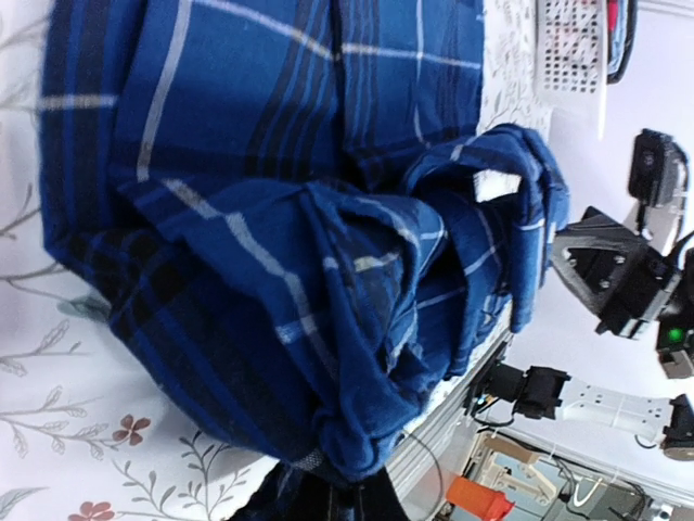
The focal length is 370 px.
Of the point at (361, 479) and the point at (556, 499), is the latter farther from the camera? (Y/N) Y
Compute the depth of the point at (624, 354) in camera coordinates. approximately 0.633m
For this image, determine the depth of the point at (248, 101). approximately 0.111m
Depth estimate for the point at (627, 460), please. approximately 0.611m
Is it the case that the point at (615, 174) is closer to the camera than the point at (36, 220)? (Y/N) N
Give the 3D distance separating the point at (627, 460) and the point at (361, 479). approximately 0.977m
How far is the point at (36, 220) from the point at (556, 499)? approximately 1.116m
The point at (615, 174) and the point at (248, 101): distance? approximately 0.756m
